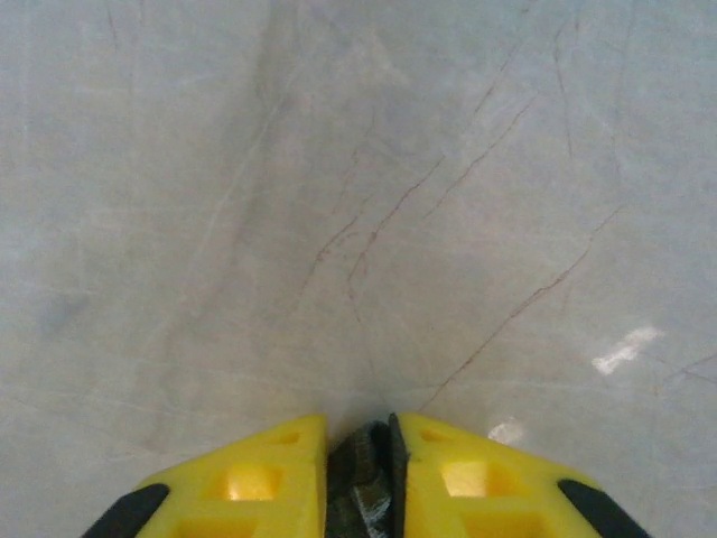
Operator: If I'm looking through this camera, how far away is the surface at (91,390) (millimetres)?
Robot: ~95 millimetres
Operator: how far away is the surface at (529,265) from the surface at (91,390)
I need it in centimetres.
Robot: ~9.5 centimetres
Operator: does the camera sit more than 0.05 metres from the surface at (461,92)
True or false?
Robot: True
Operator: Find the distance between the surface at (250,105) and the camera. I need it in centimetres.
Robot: ~7.8 centimetres
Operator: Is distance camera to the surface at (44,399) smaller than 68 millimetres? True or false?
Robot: False
